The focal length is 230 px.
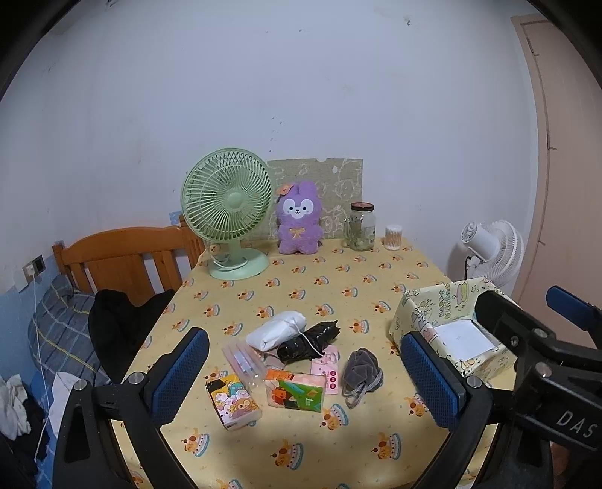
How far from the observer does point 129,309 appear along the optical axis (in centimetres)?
69.5

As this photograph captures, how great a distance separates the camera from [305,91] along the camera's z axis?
0.58 metres

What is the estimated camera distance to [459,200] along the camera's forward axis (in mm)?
768

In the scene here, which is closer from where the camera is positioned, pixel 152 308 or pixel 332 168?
pixel 332 168

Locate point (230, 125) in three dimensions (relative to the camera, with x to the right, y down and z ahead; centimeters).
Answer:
(-23.2, -43.9, 61.5)

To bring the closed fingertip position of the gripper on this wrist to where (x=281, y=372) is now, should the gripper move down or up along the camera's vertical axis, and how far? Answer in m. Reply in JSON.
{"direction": "down", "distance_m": 0.097}

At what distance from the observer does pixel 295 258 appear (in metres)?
0.68

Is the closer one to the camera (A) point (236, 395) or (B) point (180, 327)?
(A) point (236, 395)

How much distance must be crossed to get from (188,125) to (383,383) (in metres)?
0.86

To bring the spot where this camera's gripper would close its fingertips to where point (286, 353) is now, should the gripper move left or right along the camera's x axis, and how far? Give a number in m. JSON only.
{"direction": "left", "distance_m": 0.024}

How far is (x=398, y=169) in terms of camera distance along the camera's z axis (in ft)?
2.34

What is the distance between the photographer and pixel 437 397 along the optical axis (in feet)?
0.22

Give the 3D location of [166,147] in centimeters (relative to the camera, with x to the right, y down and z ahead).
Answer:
(-46.8, -39.5, 61.6)

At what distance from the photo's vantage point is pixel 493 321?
8.1 cm

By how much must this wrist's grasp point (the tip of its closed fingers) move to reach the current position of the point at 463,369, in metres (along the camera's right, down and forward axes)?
(0.169, 0.078, 0.052)

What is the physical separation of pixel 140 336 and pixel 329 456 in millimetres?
791

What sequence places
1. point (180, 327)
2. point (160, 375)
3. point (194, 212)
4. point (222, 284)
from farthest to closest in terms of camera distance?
point (222, 284)
point (194, 212)
point (180, 327)
point (160, 375)

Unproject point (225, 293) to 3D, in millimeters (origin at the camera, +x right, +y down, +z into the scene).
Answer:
(-183, 71, 523)

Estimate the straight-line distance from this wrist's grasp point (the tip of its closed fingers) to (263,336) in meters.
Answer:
0.22

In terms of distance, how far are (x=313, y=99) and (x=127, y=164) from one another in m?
0.70

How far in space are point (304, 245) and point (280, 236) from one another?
77 mm

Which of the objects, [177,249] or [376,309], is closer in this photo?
[376,309]

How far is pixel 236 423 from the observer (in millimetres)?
224

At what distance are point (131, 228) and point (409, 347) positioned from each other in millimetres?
946

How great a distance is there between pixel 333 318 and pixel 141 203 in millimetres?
779

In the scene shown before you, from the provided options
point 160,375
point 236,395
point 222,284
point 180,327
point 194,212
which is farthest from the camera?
point 222,284

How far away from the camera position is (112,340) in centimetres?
54.7
